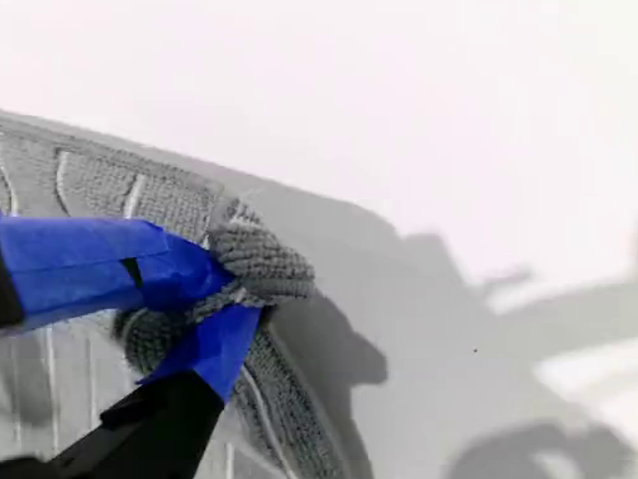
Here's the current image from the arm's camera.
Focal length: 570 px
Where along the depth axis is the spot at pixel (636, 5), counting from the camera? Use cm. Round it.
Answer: Approximately 14 centimeters
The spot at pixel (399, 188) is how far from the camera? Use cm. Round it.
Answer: Approximately 17 centimeters
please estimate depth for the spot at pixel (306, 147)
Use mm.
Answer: Approximately 182 millimeters
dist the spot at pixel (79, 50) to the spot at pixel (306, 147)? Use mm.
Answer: Approximately 96 millimeters
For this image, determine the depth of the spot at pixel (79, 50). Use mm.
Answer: Approximately 206 millimeters
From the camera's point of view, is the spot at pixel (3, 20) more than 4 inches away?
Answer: Yes
